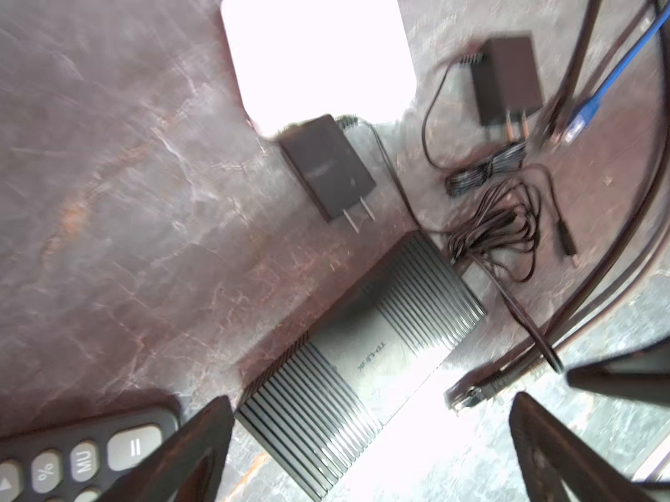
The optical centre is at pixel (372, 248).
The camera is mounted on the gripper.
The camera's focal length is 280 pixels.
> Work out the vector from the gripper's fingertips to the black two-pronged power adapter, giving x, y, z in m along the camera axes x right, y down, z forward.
(-0.023, -0.093, 0.067)
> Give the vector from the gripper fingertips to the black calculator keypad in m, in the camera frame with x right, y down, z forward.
(-0.143, 0.043, 0.042)
